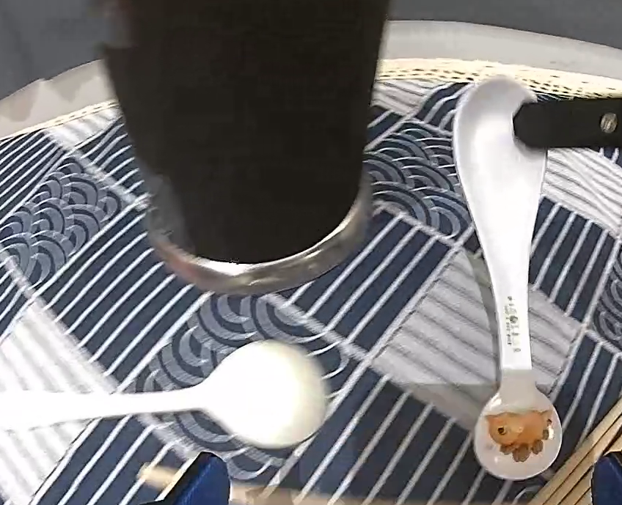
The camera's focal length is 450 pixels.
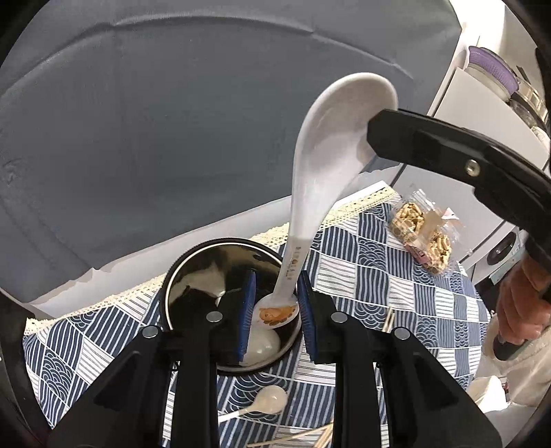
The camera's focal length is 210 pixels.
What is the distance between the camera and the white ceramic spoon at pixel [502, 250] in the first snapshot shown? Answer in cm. It's about 15.6 cm away.
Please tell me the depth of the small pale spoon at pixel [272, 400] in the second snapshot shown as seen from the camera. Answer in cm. The camera is 20.4 cm from the small pale spoon at pixel [272, 400] in the second snapshot shown.
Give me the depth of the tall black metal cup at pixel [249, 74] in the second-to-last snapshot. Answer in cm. I'd estimate 12.3 cm.
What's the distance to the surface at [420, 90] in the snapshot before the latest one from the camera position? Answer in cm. Approximately 29.4 cm.
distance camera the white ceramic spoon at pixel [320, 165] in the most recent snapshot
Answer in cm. Depth: 7.7 cm.
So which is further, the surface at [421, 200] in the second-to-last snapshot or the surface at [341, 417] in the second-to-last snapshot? The surface at [421, 200] in the second-to-last snapshot is farther.
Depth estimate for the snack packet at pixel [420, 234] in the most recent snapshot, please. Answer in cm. About 41.9 cm.
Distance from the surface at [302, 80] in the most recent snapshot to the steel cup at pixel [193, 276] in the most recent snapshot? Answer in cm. Roughly 25.7 cm in a straight line.
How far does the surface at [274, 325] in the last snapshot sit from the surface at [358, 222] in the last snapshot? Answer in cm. It's about 37.2 cm.
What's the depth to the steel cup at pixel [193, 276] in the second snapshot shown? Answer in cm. Depth: 15.7 cm.
